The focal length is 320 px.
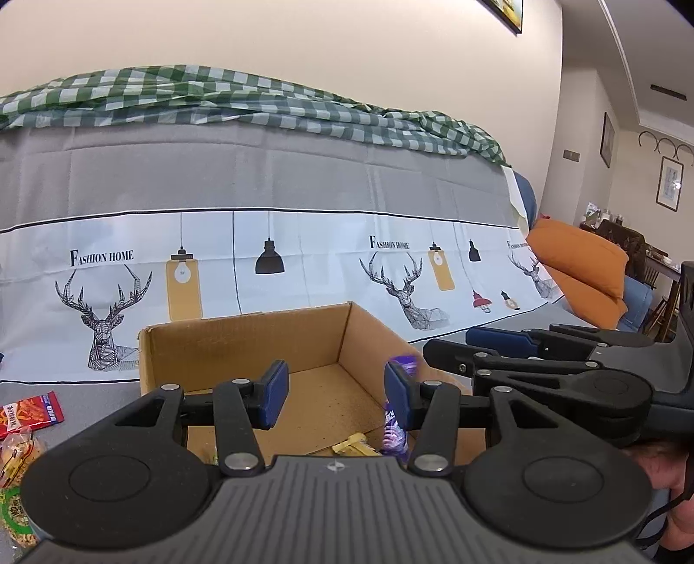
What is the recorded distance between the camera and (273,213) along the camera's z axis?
23.69 inches

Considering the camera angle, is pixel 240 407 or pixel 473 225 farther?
pixel 473 225

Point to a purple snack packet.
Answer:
(396, 427)

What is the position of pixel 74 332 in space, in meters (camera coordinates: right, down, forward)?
(-0.435, 0.068, 0.401)

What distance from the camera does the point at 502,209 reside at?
105.2cm

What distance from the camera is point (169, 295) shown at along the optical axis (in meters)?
0.51

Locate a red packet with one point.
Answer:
(31, 410)

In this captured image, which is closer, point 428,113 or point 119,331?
point 119,331

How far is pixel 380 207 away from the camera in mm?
735

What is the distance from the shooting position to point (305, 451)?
321 mm

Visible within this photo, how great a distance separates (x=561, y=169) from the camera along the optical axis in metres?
2.25

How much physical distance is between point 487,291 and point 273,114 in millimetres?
715

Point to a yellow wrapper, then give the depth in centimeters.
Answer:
(357, 446), 31.8 centimeters

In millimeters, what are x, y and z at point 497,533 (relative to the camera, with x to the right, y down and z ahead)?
(27, 41, 38)

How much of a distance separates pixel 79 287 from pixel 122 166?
0.22 meters

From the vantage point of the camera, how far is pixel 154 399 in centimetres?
7.8

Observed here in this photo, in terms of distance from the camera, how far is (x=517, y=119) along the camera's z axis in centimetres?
124.7

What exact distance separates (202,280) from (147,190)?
0.19 meters

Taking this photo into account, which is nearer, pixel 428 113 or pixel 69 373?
pixel 69 373

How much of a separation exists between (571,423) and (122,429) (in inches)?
4.50

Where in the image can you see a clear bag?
(15, 454)

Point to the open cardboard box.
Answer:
(243, 343)
